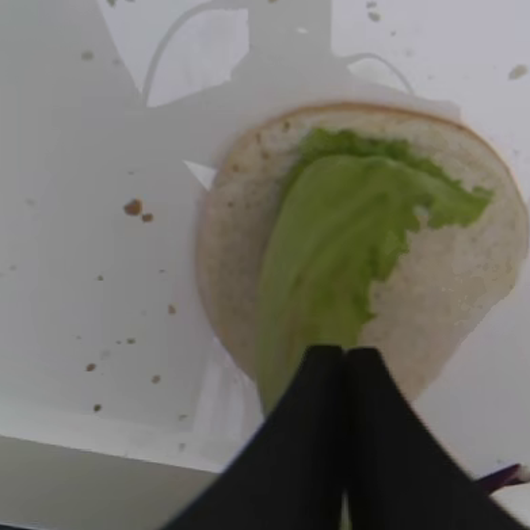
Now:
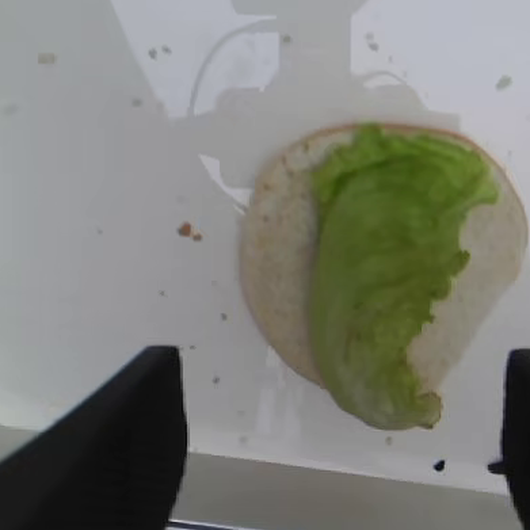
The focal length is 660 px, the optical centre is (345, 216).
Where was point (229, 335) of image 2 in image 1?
[179, 332]
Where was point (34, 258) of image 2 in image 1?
out of view
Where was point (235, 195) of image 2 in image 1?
[197, 174]
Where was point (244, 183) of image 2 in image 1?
[208, 162]
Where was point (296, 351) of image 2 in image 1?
[255, 357]
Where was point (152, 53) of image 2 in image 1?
[112, 0]
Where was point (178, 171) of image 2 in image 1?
[131, 140]
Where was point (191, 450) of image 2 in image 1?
[127, 457]
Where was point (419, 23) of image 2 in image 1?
out of view
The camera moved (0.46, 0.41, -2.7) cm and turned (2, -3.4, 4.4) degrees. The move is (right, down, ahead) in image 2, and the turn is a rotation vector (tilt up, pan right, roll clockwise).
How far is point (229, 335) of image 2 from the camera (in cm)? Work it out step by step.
In image 1: (179, 332)
Lens distortion: small
Without the rotation = (179, 332) rotated by (-2, 3.4, -4.4) degrees = (229, 365)
Disparity in y = 365 − 335 = 30 px
Pixels from centre = 365 − 216 = 149 px
Depth = (focal length × move down − pixels from centre × move ahead) / disparity = (660 × 0.41 − 149 × (-2.7)) / 30 = (270.6 − (-402.3)) / 30 = 672.9 / 30 = 22.4 cm
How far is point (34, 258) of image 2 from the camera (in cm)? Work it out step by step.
In image 1: out of view, so can't triangulate
Depth by eye ≈ 21.1 cm
